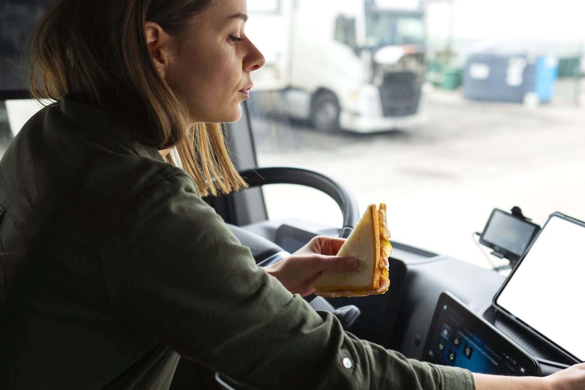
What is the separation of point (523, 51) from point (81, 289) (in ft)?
11.7

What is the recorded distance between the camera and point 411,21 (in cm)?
577

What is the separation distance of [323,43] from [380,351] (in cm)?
446

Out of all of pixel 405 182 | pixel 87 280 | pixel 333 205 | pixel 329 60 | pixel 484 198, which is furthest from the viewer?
pixel 329 60

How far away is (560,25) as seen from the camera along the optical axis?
2.74 metres

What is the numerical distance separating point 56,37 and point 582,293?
1097mm

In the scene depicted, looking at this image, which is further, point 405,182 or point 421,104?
point 421,104

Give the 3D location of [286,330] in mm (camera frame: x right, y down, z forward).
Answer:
(-8, 186, 884)

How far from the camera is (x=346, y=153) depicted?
427cm

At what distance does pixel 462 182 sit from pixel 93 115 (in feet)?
8.49

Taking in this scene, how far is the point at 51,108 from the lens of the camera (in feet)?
3.64

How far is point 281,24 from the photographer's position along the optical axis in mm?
4187

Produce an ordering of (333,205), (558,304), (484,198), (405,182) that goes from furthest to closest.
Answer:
(405,182) → (484,198) → (333,205) → (558,304)

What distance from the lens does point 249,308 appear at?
34.3 inches

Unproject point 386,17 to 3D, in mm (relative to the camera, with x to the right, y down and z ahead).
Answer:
(821, -1543, 5659)

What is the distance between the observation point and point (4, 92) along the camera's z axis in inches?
78.5

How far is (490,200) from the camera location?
289 cm

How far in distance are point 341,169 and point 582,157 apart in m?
1.43

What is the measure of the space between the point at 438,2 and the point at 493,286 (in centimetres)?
366

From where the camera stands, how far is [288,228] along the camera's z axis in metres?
2.04

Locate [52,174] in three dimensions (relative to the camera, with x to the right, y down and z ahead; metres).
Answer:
(-0.35, -0.03, 0.97)

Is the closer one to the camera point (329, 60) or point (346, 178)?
point (346, 178)

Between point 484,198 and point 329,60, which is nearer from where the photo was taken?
point 484,198
